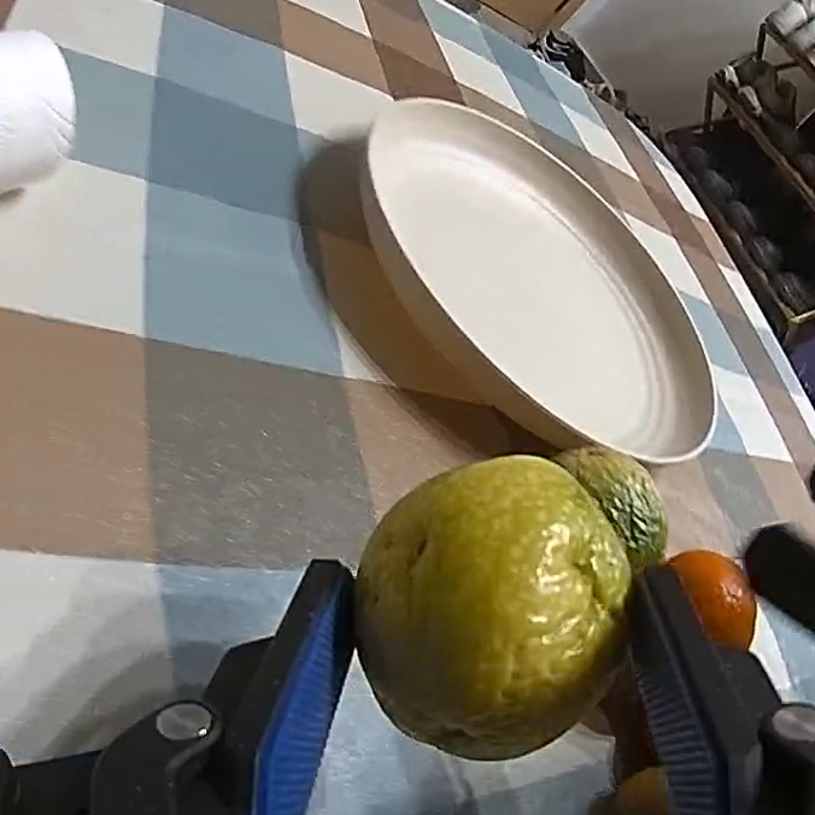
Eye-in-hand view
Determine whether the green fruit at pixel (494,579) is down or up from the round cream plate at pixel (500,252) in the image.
Down.

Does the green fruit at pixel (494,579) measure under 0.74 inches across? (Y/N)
N.

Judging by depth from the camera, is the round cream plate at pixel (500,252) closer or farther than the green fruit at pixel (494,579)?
Farther.

